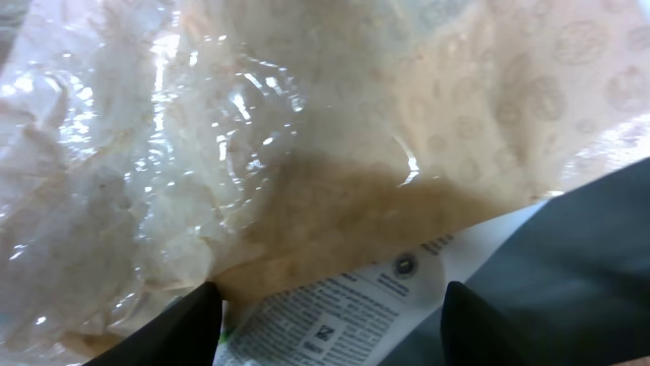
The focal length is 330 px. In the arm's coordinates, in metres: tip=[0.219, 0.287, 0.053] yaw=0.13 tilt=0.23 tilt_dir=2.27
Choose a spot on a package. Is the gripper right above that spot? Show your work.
Package: pixel (188, 176)
Where the gripper would land: (322, 300)
Error right in the image ≈ -0.036 m
Error up in the image ≈ 0.037 m
Image right, in the arm's axes = (cos(yaw), sin(yaw)) = (cos(0.13), sin(0.13)) = (0.992, 0.130)
Image up, in the arm's axes = (-sin(yaw), cos(yaw)) = (-0.130, 0.992)
Move = error right · image right + error up · image up = -0.036 · (0.992, 0.130) + 0.037 · (-0.130, 0.992) = (-0.041, 0.032) m
Target = tip + move = (0.219, 0.287) + (-0.041, 0.032) = (0.178, 0.319) m
Distance to move = √((-0.041)² + 0.032²) = 0.052 m
Lined up (within 0.02 m)? 0.052 ≥ 0.02, so no
